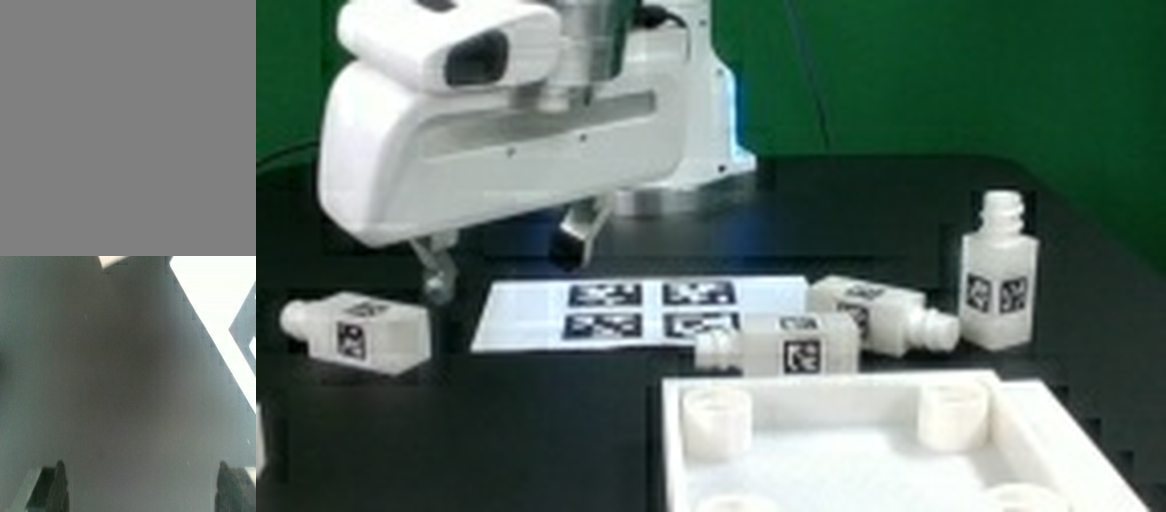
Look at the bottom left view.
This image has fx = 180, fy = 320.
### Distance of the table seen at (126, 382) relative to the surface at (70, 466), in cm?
Close to 6.2cm.

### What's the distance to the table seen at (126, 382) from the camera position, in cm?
Depth: 14.7cm.

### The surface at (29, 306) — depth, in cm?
The camera is 14.3cm from the surface at (29, 306).

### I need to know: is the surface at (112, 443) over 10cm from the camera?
yes

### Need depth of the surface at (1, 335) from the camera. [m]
It's about 0.145m away.

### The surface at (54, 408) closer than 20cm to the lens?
yes

